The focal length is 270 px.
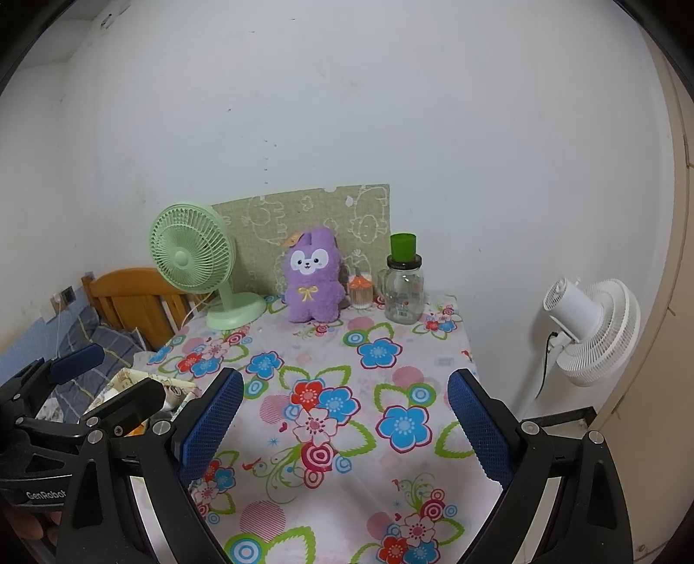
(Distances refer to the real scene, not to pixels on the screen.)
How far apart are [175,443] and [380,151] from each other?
624mm

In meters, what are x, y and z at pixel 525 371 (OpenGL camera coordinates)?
(0.626, -0.255, -0.745)

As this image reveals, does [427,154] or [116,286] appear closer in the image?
[427,154]

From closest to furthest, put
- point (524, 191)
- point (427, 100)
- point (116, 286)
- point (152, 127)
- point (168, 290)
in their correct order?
point (427, 100) < point (524, 191) < point (152, 127) < point (168, 290) < point (116, 286)

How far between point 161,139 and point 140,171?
14.9 centimetres

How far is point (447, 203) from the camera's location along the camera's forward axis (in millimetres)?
569

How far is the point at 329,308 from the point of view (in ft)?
1.95

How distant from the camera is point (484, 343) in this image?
724 mm

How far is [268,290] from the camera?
2.512 ft

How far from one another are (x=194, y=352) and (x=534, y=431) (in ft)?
2.08

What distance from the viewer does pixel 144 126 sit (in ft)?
1.82

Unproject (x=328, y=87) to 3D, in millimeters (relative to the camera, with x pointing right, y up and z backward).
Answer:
(-39, 485, -477)

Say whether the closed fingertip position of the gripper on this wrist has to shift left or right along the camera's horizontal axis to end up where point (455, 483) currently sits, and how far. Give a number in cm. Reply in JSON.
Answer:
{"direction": "right", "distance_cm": 13.5}

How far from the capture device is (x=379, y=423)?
1.157 ft

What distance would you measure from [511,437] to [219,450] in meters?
0.39

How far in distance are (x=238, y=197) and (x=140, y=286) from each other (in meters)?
0.59

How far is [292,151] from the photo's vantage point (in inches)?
22.38

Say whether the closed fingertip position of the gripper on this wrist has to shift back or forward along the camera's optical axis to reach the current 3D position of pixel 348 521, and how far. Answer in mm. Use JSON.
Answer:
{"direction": "forward", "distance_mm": 96}

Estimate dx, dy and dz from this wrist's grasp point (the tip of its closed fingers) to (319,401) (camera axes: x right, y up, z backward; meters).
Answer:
(-0.042, -0.129, -0.275)

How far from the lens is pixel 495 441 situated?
69 mm

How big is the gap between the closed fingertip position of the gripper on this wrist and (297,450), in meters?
0.27

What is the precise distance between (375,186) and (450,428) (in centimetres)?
51.8

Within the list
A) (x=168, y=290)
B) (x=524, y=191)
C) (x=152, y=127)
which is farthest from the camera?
(x=168, y=290)

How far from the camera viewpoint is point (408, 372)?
442 millimetres

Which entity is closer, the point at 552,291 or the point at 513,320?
the point at 552,291

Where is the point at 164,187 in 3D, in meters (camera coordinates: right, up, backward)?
(-0.574, 0.349, -0.654)

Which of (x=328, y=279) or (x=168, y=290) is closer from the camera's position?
(x=328, y=279)
